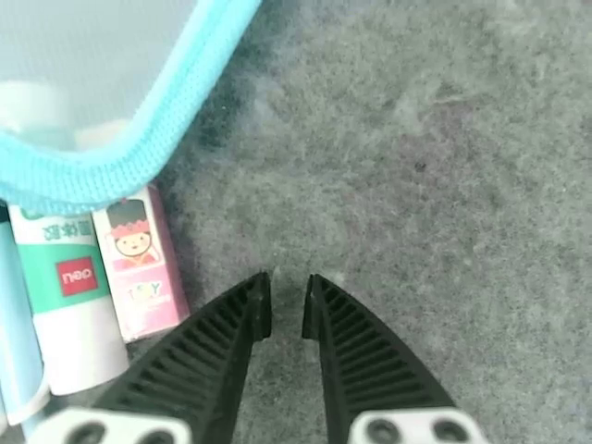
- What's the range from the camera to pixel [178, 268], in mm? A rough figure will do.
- 137 millimeters
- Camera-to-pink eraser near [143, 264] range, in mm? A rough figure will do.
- 127 millimeters
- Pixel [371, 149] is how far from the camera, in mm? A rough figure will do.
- 146 millimeters
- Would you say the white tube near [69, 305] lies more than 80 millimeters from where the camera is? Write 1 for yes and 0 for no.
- 1
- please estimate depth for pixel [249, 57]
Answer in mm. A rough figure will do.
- 142 millimeters
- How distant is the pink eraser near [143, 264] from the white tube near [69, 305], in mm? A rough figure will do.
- 23 millimeters
